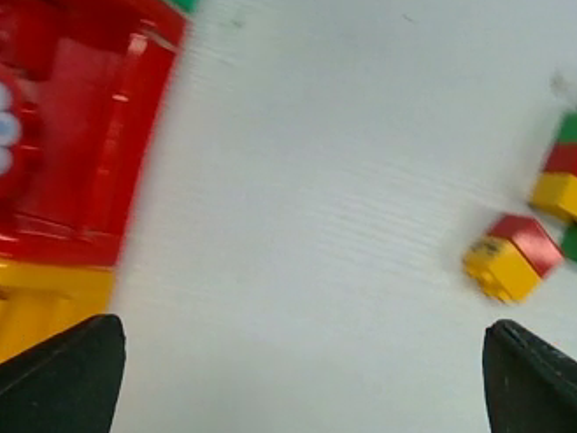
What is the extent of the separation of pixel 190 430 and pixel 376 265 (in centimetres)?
13.4

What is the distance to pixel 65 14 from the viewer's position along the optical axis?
0.323 meters

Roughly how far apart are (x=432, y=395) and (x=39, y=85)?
268mm

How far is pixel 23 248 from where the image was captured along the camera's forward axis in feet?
0.879

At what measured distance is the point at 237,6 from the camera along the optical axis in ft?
1.158

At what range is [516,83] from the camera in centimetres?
39.2

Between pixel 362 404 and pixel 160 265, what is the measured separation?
0.138 metres

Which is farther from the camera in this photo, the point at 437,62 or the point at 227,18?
the point at 437,62

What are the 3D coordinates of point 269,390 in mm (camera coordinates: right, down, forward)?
(-10, 95, 371)

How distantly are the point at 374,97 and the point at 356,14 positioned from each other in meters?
0.044

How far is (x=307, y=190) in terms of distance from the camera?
36.8 cm

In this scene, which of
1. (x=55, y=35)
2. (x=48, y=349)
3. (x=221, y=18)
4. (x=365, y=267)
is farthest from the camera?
(x=365, y=267)

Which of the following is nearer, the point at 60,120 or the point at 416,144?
the point at 60,120

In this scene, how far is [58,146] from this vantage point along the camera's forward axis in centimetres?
33.4

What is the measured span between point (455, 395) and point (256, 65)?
0.220m

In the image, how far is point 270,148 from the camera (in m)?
0.362

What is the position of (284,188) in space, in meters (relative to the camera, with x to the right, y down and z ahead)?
(-0.001, -0.015, 0.365)

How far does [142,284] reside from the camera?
1.154ft

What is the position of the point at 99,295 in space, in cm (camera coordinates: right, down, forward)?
(-8.5, 3.6, 31.3)

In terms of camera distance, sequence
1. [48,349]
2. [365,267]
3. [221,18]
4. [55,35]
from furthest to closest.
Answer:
1. [365,267]
2. [221,18]
3. [55,35]
4. [48,349]

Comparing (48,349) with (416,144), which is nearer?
(48,349)

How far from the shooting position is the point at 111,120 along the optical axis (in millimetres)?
301

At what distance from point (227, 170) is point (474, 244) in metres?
0.149
